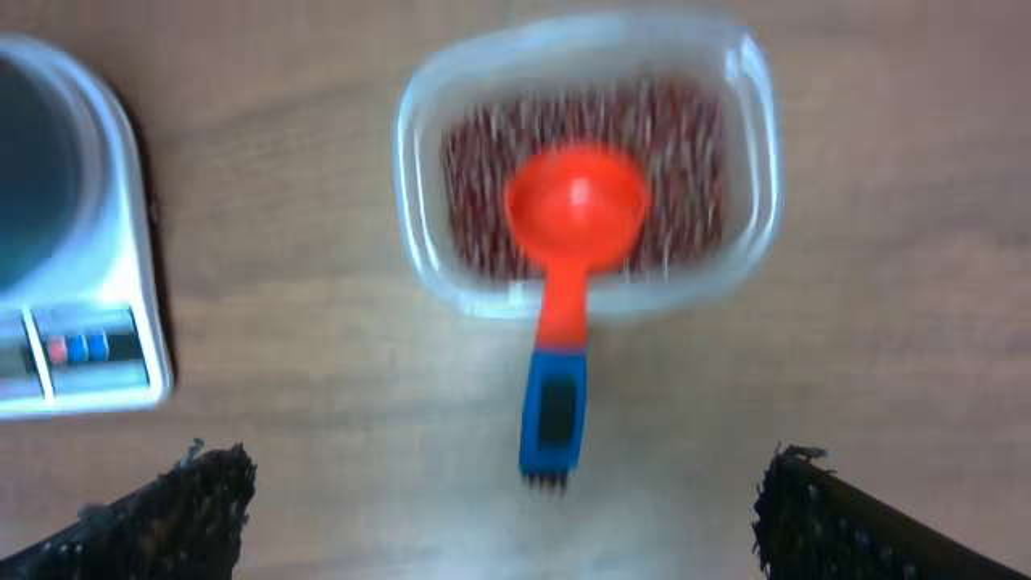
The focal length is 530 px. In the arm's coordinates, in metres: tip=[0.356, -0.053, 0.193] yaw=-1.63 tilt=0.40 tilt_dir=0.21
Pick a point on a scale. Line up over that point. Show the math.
Scale: pixel (84, 353)
Spot straight below the gripper: (544, 365)
Gap right in the image ≈ -0.285 m
Gap up in the image ≈ -0.016 m (measured parallel to the ground, though from here the point appears above the landing spot)
Image right, in the arm's axes = (cos(yaw), sin(yaw)) = (cos(-1.63), sin(-1.63)) = (-0.059, -0.998)
Image up, in the arm's axes = (-sin(yaw), cos(yaw)) = (0.998, -0.059)
Move = gap right × image right + gap up × image up = -0.285 × (-0.059, -0.998) + (-0.016) × (0.998, -0.059) = (0.001, 0.285) m
New position = tip + move = (0.356, -0.053) + (0.001, 0.285) = (0.357, 0.232) m
Length of the move = √(0.001² + 0.285²) = 0.285 m
Lined up to begin with (within 0.02 m)? 0.285 ≥ 0.02, so no
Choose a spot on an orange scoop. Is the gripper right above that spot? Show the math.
Orange scoop: pixel (577, 187)
Spot straight below the gripper: (544, 365)
Gap right in the image ≈ 0.012 m
Gap up in the image ≈ 0.078 m
Image right, in the arm's axes = (cos(yaw), sin(yaw)) = (cos(-1.63), sin(-1.63)) = (-0.059, -0.998)
Image up, in the arm's axes = (-sin(yaw), cos(yaw)) = (0.998, -0.059)
Move = gap right × image right + gap up × image up = 0.012 × (-0.059, -0.998) + 0.078 × (0.998, -0.059) = (0.077, -0.017) m
New position = tip + move = (0.356, -0.053) + (0.077, -0.017) = (0.433, -0.070) m
Length of the move = √(0.077² + (-0.017)²) = 0.079 m
Lined up (within 0.02 m)? 0.079 ≥ 0.02, so no
